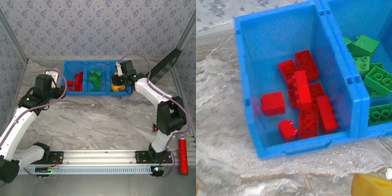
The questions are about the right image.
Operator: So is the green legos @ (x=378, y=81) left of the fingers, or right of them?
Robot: Right, as far as I can tell.
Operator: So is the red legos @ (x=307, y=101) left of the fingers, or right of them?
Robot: Right, as far as I can tell.
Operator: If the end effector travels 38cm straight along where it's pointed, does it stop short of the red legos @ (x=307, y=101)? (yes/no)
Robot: no
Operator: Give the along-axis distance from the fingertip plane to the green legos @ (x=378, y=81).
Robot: 24.7cm from the fingertips.
